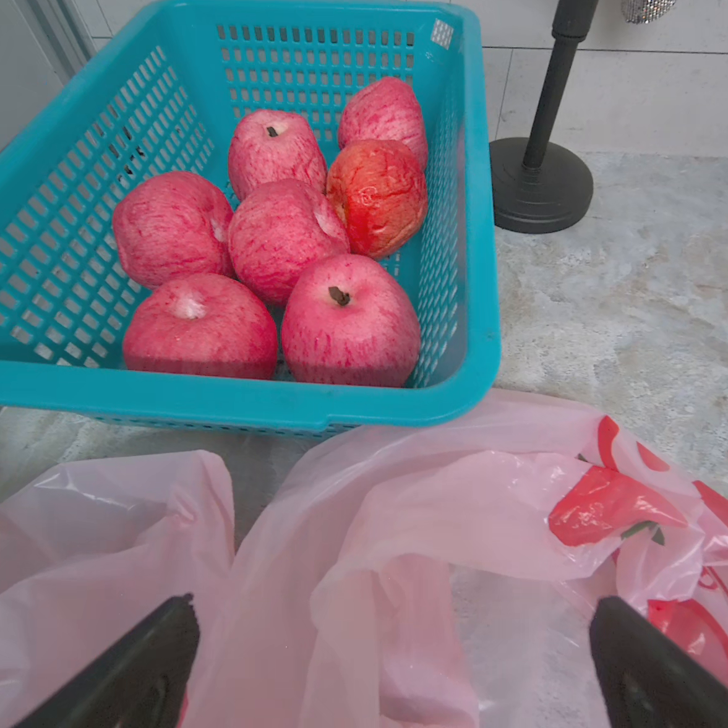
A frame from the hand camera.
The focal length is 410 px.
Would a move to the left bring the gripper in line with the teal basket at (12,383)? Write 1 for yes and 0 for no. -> 1
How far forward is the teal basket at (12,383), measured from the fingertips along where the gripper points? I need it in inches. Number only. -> 2.8
